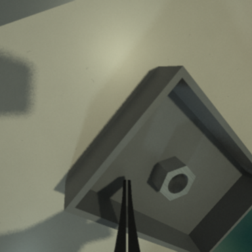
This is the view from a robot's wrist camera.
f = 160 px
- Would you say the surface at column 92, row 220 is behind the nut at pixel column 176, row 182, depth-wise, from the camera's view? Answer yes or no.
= no
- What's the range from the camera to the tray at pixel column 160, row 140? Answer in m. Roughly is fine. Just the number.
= 0.14
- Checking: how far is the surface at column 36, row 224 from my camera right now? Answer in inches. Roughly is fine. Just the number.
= 5
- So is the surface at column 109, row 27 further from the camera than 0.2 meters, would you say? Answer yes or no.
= no
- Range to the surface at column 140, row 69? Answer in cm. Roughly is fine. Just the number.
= 12
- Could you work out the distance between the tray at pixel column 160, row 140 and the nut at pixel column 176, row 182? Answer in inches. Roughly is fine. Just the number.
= 2
